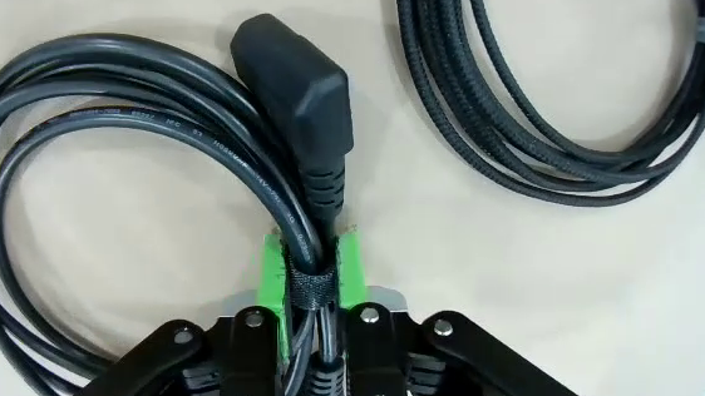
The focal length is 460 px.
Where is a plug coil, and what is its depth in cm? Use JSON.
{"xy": [271, 182], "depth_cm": 12.7}
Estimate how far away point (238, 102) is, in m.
0.12
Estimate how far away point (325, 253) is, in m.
0.14
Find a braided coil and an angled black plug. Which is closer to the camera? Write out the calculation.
Braided coil: at (434, 58), depth ≈ 13.1 cm
Angled black plug: at (295, 94), depth ≈ 10.2 cm
Comparison: 10.2 < 13.1
Closer: angled black plug
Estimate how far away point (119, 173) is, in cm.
14.3
